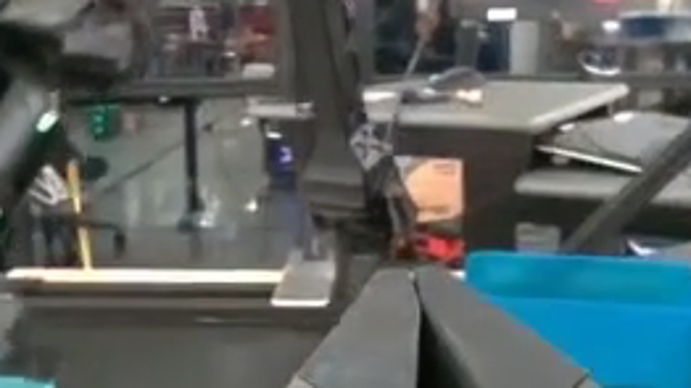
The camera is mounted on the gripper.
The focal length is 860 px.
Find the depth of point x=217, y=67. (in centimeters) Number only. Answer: 366.4
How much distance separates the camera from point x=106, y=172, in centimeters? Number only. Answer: 368.5
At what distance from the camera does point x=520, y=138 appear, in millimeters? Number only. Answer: 1110
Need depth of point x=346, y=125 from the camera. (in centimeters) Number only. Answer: 73.7
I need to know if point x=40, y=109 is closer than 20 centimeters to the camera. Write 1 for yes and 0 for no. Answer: 0
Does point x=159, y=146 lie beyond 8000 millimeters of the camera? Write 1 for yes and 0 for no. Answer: 0
